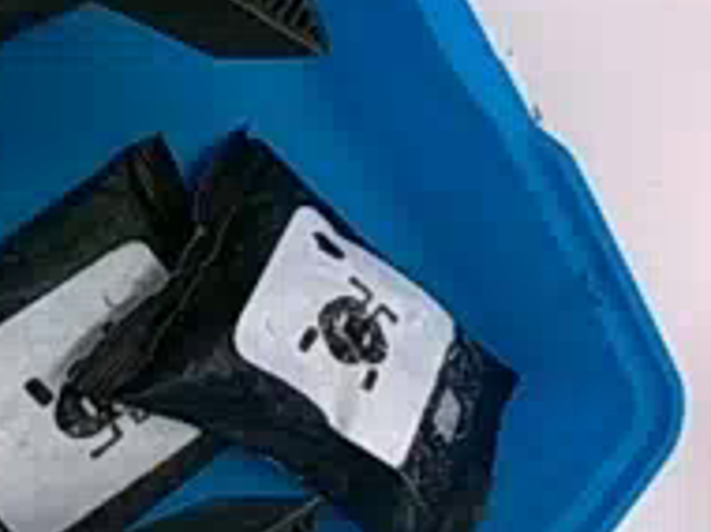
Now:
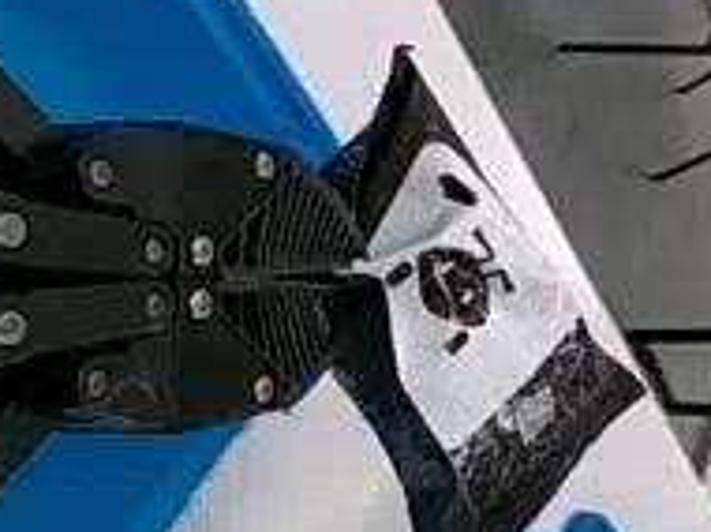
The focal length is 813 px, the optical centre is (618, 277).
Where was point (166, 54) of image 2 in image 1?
[484, 201]
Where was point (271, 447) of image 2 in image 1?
out of view
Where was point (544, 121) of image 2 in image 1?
out of view
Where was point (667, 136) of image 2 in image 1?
out of view
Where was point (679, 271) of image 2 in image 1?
out of view
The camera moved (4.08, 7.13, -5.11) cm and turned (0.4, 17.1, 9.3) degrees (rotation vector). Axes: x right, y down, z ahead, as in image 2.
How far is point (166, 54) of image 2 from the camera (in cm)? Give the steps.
In image 1: (484, 201)
Lens distortion: small
Corrected for the turn = (484, 201) rotated by (-0.4, -17.1, -9.3) degrees = (203, 245)
Disparity in y = 245 − 54 = 191 px
Pixels from centre = 245 − 277 = -32 px
Depth = (focal length × move down − pixels from centre × move ahead) / disparity = (813 × 7.13 − (-32) × (-5.11)) / 191 = (5796.69 − 163.52) / 191 = 5633.17 / 191 = 29.5 cm
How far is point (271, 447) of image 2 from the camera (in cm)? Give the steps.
In image 1: out of view, so can't triangulate
Depth by eye ≈ 37.9 cm
